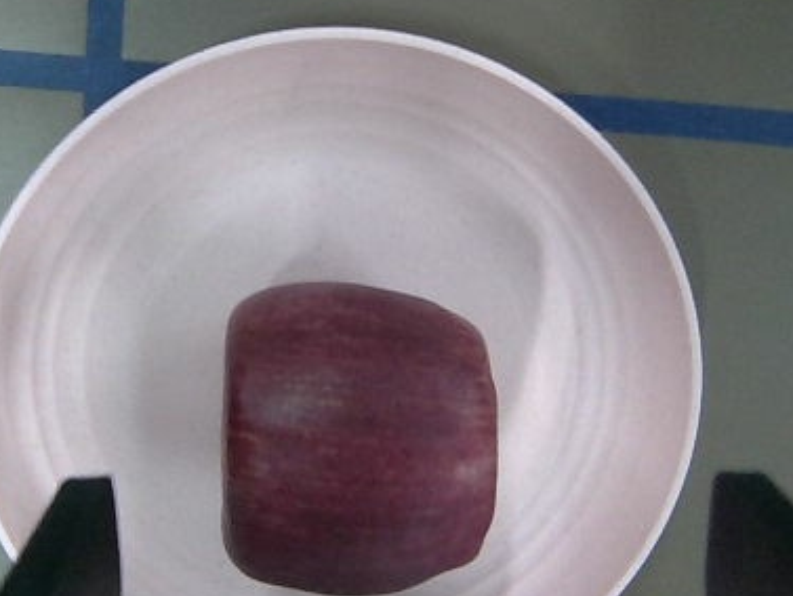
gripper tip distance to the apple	51 mm.
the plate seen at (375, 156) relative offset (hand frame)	Left: 4 mm / up: 45 mm / forward: 124 mm.
